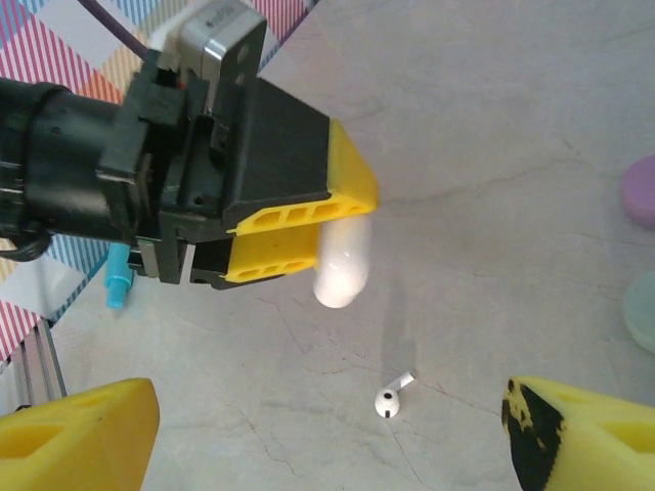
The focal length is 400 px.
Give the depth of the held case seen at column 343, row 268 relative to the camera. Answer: about 6.5 inches
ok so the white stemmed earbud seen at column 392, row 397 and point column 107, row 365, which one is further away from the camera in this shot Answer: point column 107, row 365
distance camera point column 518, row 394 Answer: about 3.4 inches
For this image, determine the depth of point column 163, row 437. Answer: about 13.7 inches
